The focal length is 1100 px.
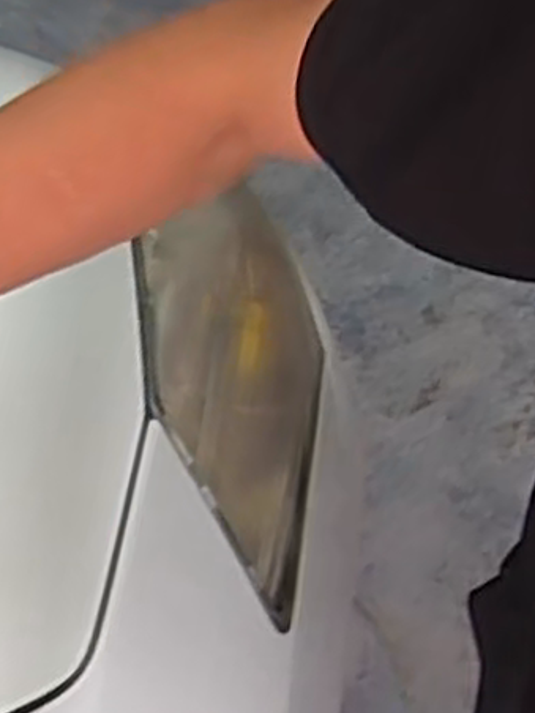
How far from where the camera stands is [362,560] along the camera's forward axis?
1602mm

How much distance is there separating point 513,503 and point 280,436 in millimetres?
867

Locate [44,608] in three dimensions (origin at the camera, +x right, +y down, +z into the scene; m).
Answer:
(-0.122, 0.137, 0.651)

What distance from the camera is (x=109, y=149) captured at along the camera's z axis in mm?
446

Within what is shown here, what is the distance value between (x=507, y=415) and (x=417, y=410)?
0.138 metres

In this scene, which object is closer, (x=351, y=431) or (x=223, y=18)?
(x=223, y=18)

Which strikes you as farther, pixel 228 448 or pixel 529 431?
pixel 529 431

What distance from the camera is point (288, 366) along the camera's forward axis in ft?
2.981

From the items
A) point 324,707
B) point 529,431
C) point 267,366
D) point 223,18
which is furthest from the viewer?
point 529,431

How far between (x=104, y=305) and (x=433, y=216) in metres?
0.423

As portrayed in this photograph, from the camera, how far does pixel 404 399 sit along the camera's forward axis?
1716mm

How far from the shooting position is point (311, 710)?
58.78 inches

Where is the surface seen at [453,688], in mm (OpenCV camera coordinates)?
(252, 439, 1532)

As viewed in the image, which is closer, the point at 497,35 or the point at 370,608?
the point at 497,35

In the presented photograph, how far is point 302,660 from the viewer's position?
1.506m

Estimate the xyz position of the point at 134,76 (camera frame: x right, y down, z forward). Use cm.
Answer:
(-5.4, -11.4, 44.2)

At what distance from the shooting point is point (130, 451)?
0.734 meters

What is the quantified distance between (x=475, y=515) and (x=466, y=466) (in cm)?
7.4

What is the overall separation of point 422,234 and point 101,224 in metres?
0.153

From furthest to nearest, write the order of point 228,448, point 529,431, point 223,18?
1. point 529,431
2. point 228,448
3. point 223,18

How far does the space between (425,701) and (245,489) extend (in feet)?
2.778

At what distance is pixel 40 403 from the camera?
2.329 feet

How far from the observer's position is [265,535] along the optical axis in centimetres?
78.6
